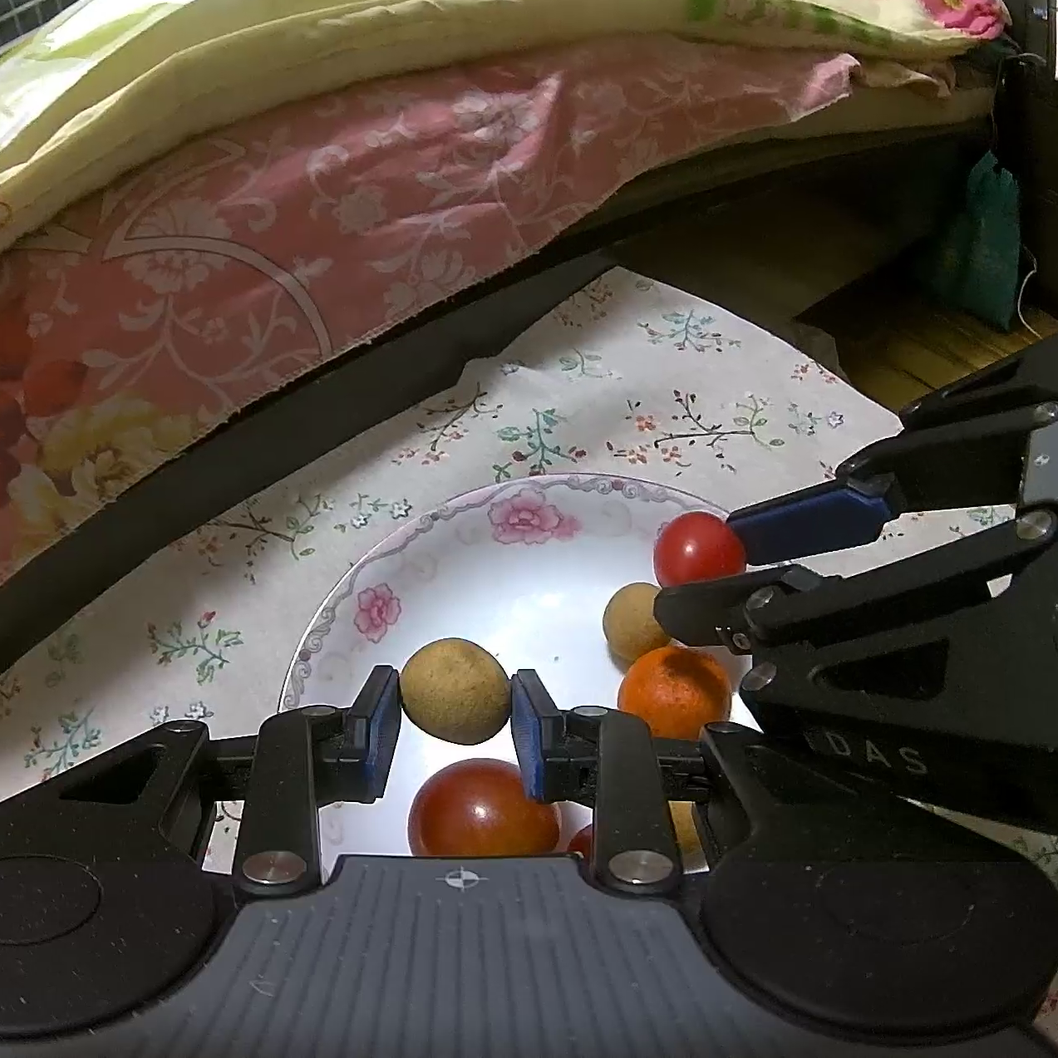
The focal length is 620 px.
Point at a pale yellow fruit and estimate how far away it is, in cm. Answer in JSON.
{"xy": [451, 684], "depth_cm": 14.4}
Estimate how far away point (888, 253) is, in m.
0.564
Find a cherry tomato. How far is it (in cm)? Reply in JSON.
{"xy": [474, 808], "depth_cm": 15.1}
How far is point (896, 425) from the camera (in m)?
0.253
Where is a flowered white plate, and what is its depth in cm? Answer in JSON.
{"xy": [515, 568], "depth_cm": 23.1}
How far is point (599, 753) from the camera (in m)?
0.096
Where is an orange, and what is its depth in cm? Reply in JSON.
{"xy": [677, 688], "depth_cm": 17.2}
